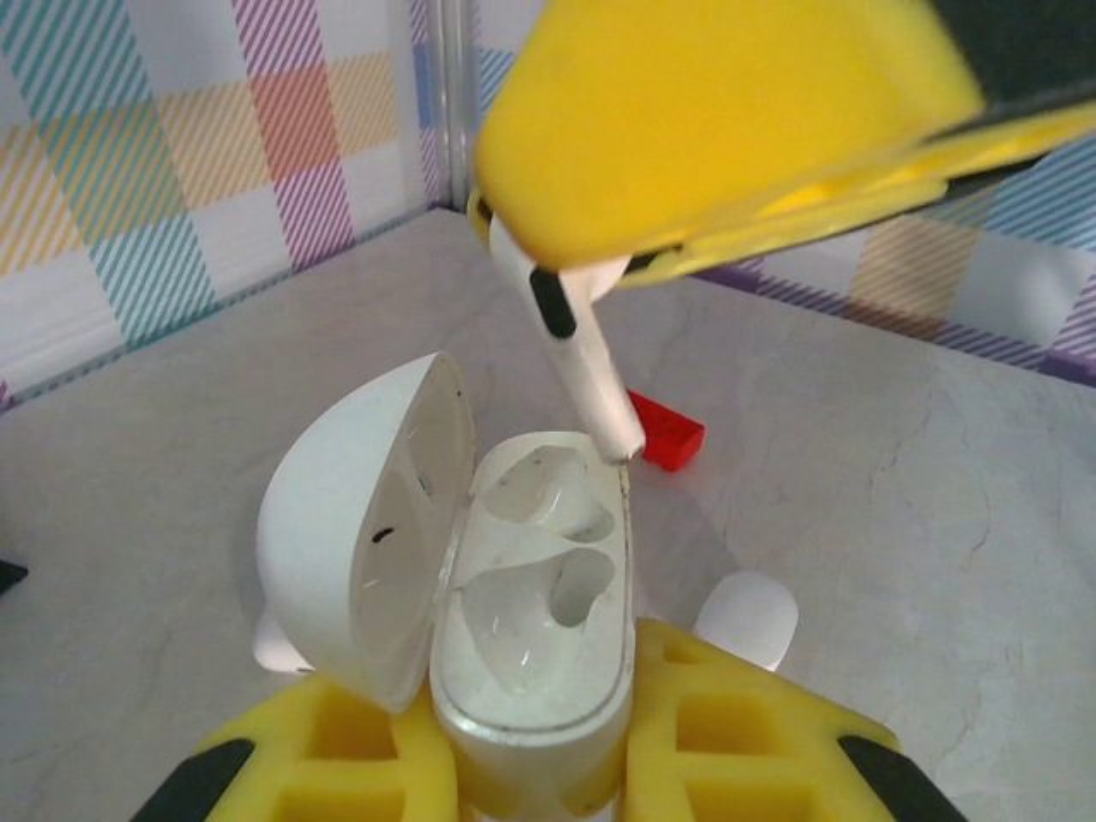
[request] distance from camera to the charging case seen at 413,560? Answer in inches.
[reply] 2.8
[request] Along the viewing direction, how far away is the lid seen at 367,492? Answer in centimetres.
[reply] 6.2
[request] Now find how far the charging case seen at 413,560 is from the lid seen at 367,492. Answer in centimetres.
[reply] 1.2
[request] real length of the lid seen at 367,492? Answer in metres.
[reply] 0.034
